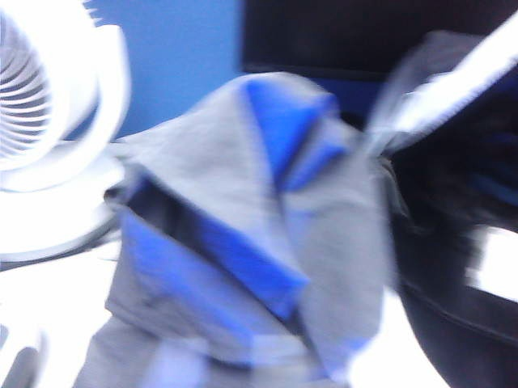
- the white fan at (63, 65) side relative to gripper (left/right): Left.
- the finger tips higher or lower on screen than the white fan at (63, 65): Lower.
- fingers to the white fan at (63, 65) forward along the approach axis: 0.282 meters.
